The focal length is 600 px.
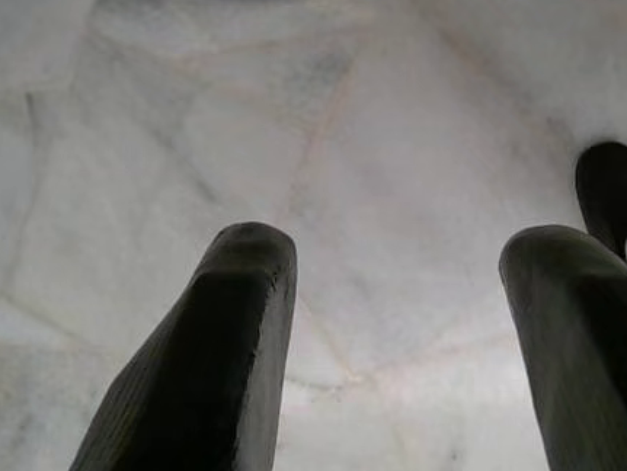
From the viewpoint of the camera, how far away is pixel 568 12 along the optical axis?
0.56m

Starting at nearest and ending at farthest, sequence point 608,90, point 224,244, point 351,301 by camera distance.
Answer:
point 224,244
point 608,90
point 351,301

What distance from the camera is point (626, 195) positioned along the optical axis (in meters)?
0.55

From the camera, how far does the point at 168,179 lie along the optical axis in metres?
0.71

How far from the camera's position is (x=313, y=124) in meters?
0.65

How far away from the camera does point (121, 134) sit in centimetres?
72.4

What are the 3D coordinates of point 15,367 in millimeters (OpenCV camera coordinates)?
(-407, 180, 843)

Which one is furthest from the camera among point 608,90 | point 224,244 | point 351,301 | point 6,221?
point 6,221

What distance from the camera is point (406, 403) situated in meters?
0.67

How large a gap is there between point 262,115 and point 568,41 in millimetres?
334

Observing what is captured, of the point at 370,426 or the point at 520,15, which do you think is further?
the point at 370,426

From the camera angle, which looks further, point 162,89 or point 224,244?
point 162,89

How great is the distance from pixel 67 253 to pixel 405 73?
1.605 ft

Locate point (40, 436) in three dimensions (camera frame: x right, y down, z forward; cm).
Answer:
(-37.5, 27.7, 84.7)

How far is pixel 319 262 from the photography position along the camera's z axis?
2.208 ft

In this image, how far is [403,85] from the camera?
0.61 m

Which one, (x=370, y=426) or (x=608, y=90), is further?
(x=370, y=426)

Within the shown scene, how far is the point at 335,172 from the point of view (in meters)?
0.65

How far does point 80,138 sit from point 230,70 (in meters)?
0.22

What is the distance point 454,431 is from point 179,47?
0.54 m

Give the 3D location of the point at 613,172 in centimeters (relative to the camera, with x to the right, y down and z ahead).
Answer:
(29.9, -6.3, 55.9)

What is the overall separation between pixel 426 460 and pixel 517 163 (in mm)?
356

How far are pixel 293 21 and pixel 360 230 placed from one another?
24.0 centimetres
